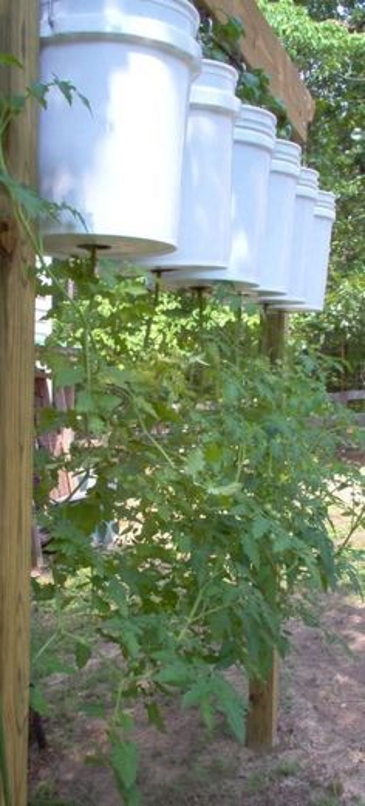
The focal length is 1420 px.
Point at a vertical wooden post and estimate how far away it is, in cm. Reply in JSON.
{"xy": [269, 686], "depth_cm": 382.8}
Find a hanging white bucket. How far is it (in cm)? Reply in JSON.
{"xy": [206, 174], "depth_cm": 260.3}
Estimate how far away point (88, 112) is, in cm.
224.0
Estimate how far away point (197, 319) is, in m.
3.120
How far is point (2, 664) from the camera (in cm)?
218.7
